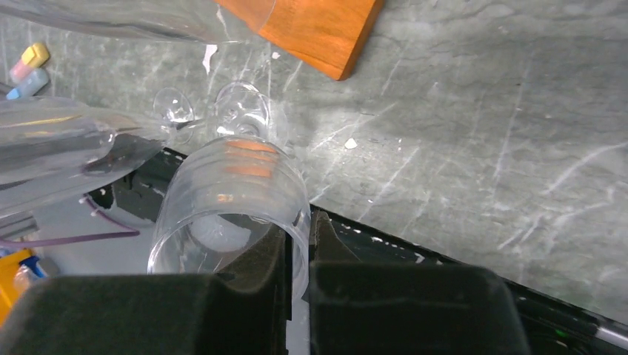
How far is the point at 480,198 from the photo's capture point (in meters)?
0.247

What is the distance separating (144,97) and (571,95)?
0.426 meters

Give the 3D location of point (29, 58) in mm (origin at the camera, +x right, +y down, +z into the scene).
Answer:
(-423, -172, 463)

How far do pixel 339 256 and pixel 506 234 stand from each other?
21.2 centimetres

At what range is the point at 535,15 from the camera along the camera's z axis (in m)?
0.198

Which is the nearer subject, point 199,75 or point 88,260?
point 199,75

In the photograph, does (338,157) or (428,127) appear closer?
(428,127)

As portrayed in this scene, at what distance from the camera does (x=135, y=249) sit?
1.670 ft

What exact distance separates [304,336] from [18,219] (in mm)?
878

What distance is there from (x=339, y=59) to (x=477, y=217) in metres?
0.164

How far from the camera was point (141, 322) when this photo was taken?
30 mm

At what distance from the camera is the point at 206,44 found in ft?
1.066

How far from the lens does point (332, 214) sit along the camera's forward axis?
31.7 cm

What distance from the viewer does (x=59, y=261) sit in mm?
680

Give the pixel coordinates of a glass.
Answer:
(230,195)

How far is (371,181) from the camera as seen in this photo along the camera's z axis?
286 mm

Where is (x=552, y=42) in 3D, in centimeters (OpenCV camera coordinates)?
(14.6, -8.3, 19.8)
